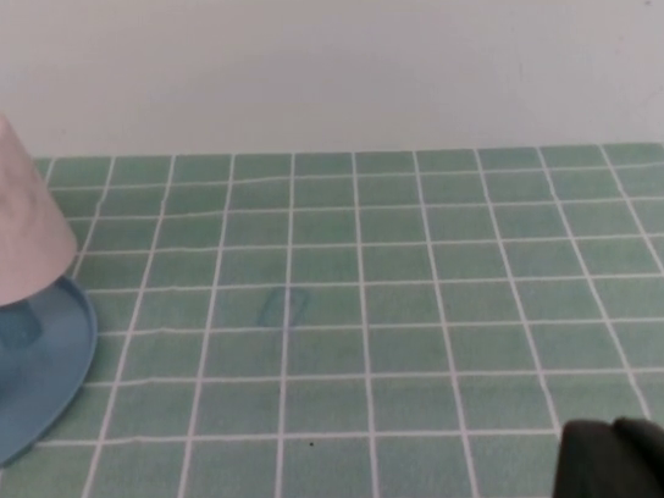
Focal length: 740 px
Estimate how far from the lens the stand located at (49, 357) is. 42.9 cm
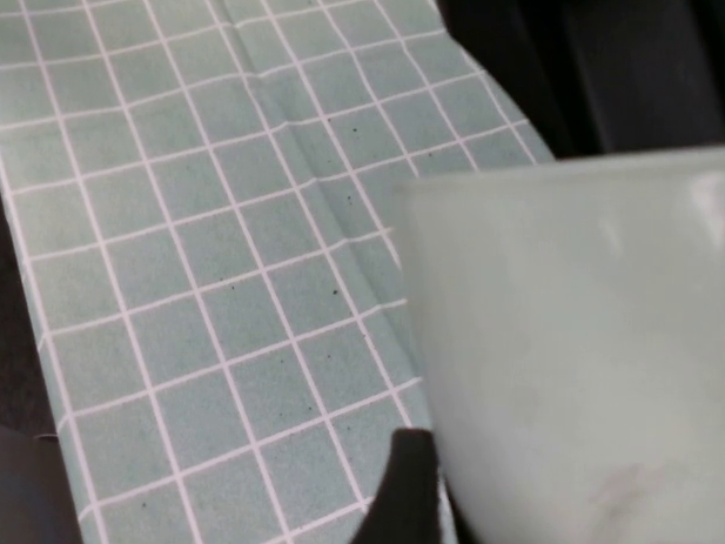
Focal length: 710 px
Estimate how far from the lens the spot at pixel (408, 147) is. 49.8 cm
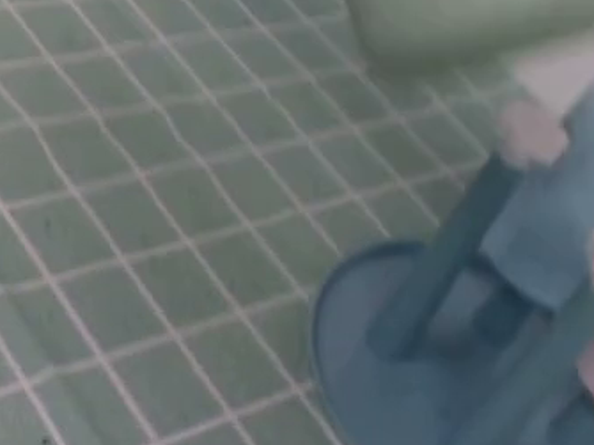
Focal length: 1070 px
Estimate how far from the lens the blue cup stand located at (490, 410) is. 47.6 cm
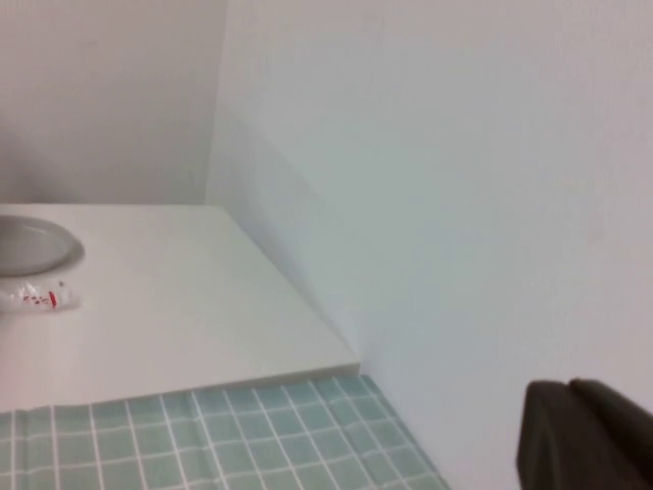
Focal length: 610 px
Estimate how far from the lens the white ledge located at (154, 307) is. 96.6 cm
